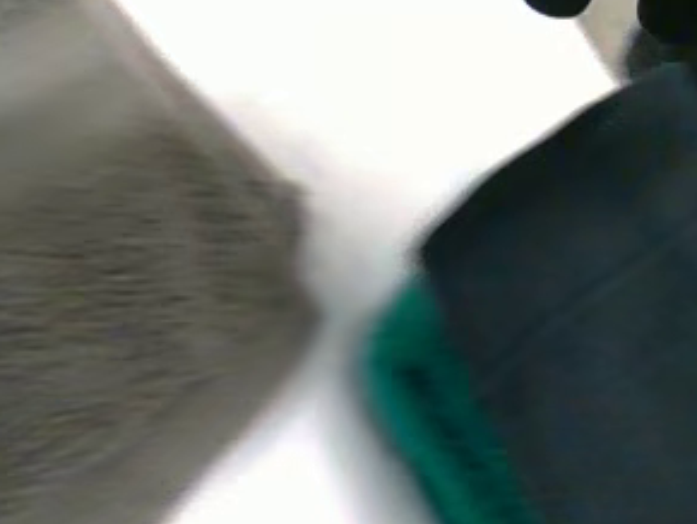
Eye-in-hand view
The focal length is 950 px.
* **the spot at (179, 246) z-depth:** 23.3 centimeters.
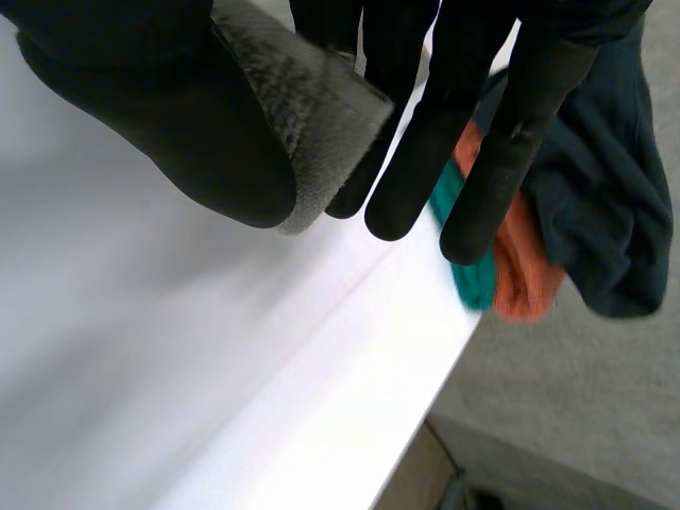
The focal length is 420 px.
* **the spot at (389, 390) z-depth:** 31.4 centimeters.
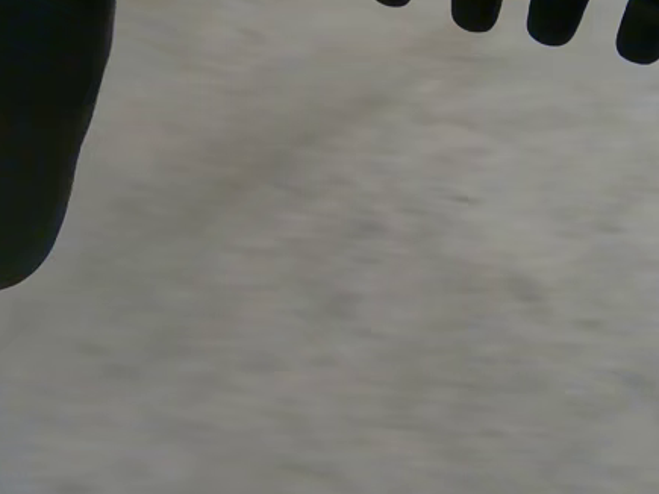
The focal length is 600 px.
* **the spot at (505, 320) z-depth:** 61.8 centimeters.
